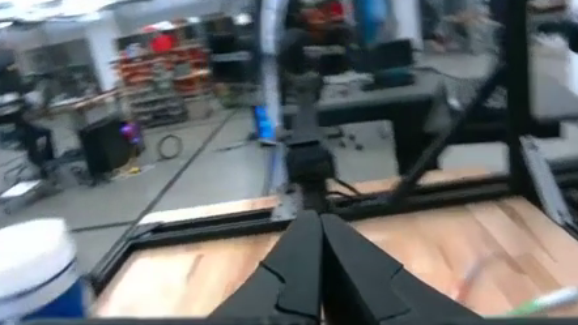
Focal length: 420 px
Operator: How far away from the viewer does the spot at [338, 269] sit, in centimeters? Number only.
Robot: 8
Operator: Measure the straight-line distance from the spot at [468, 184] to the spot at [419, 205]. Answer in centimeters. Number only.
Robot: 11
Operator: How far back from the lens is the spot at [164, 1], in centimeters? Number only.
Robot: 478
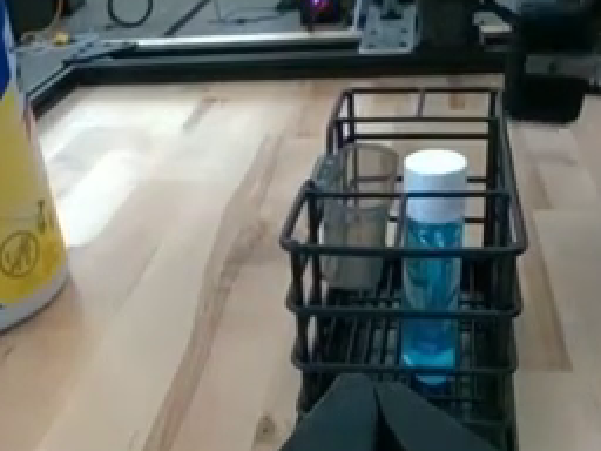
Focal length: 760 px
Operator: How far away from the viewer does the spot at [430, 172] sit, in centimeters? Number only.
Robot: 30
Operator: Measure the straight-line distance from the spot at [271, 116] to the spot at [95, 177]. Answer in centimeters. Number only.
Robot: 17
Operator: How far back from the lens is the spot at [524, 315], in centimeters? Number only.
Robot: 38
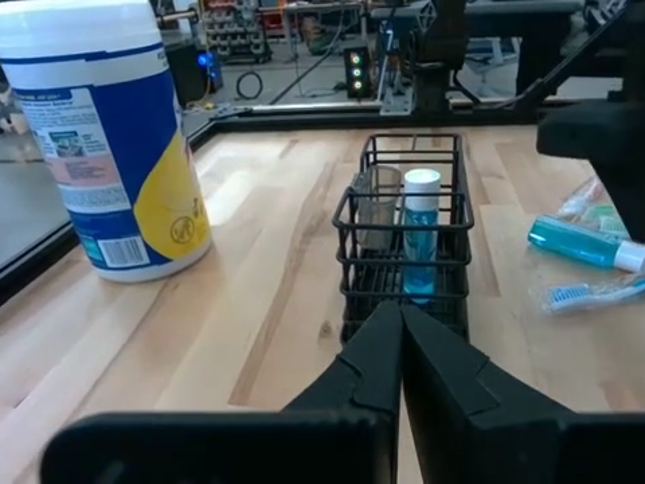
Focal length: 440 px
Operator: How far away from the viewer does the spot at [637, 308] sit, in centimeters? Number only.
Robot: 31
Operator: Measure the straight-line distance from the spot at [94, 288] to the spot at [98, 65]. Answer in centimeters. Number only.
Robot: 20
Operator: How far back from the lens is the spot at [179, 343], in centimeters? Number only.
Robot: 34
